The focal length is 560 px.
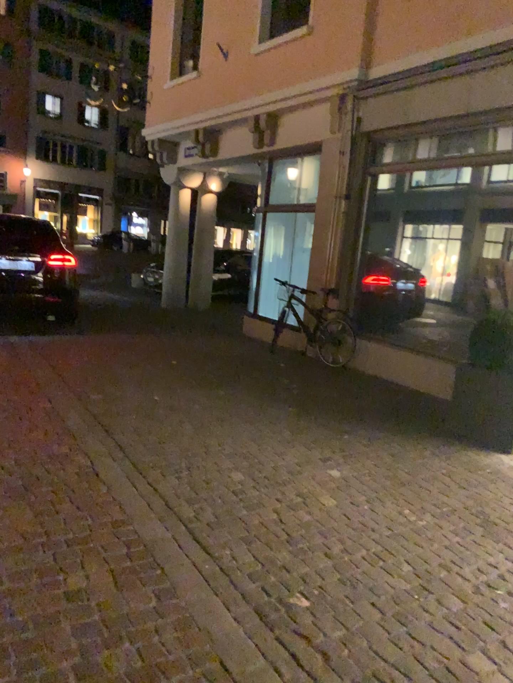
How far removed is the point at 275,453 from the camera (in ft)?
13.1

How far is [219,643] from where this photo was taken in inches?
81.4

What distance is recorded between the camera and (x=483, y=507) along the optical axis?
11.0 feet

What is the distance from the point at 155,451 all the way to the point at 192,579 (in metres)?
1.52

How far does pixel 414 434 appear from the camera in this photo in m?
4.58

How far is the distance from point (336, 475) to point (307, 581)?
124cm

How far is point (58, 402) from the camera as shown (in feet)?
15.7

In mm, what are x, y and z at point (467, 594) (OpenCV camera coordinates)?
(931, 1147, 2477)

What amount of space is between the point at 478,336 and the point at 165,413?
2640 millimetres

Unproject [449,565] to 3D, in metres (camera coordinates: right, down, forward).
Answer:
(0.92, 1.11, 2.70)

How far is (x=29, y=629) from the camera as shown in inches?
79.9

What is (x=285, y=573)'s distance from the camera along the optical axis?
255 cm

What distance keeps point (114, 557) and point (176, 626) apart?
1.80 feet

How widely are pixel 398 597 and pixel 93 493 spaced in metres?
1.71

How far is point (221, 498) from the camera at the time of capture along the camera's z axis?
3250mm

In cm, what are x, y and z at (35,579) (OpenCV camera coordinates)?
(-91, 101, 233)

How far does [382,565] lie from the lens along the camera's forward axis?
2662mm
